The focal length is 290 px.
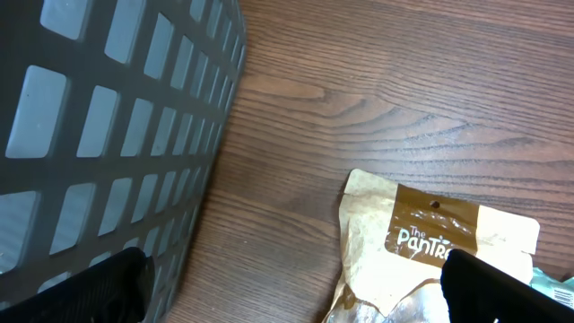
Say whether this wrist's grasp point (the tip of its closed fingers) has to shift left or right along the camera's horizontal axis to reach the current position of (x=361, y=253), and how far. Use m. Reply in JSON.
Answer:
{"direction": "right", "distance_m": 0.063}

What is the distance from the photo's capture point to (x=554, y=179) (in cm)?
24.9

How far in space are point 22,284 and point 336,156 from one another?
229mm

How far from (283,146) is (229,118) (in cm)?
6.2

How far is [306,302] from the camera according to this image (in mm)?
282

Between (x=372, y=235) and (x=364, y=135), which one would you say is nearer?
(x=372, y=235)

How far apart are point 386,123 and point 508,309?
21.8 cm

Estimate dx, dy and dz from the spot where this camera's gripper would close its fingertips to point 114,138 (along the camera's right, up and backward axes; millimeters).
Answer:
(-71, 44, -25)

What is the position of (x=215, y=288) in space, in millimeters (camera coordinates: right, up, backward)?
(-74, -129, -296)

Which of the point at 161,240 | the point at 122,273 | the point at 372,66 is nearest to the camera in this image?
the point at 122,273

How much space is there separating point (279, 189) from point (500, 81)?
22.1cm

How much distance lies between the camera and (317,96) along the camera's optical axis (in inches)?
10.97

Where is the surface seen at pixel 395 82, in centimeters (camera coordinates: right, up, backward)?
(10.0, 7.4, -26.8)

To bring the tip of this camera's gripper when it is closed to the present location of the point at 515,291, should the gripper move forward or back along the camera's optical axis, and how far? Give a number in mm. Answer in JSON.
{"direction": "back", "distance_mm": 29}

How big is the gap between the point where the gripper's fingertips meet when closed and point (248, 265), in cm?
21.1

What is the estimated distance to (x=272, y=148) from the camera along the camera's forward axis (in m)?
0.286

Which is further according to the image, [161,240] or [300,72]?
[300,72]

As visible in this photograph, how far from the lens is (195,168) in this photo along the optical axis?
236 millimetres

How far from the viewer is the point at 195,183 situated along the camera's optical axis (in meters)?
0.251

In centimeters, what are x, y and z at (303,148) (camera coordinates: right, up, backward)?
(1.5, 1.3, -28.1)

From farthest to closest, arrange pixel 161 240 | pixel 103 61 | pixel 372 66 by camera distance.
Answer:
pixel 372 66 → pixel 161 240 → pixel 103 61

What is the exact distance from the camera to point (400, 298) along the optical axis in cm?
23.3

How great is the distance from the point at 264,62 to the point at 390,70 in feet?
0.395

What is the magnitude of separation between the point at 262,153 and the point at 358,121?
9.7cm

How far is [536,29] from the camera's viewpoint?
0.250m

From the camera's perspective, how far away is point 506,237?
23.7 cm
